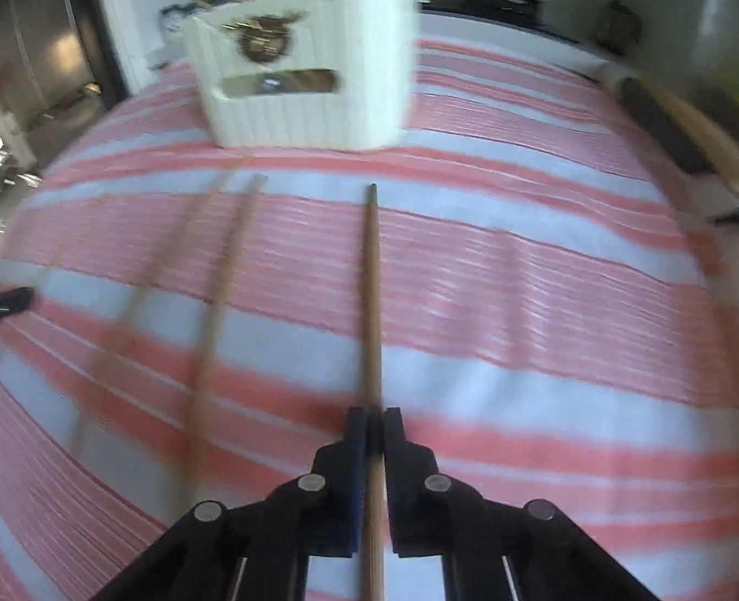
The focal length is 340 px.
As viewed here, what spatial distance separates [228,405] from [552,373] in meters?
0.140

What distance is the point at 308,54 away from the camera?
0.543ft

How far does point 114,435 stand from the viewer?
11.6 cm

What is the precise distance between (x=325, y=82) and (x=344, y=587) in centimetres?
26.1

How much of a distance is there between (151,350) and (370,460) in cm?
11.8

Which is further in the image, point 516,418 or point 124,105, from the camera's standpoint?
point 124,105

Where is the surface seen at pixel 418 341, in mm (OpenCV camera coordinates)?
(21, 17, 142)

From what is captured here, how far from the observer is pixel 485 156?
0.720 feet

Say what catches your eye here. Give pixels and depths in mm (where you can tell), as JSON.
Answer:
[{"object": "darker chopstick", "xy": [372, 299], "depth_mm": 154}, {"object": "wooden board", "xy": [711, 138]}, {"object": "stove", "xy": [507, 9]}, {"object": "white ribbed basket", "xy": [306, 87], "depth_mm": 187}]

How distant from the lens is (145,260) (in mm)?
177

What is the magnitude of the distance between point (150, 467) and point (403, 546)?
0.115 metres

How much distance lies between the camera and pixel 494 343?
13.9 centimetres

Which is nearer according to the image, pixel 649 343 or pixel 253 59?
pixel 649 343

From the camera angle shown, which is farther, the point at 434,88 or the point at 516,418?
the point at 434,88

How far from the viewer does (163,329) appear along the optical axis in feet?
0.485

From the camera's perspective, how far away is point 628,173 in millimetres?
211

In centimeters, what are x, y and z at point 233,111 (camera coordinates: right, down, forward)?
(-10.2, -14.4, 21.0)

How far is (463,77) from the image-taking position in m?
0.326
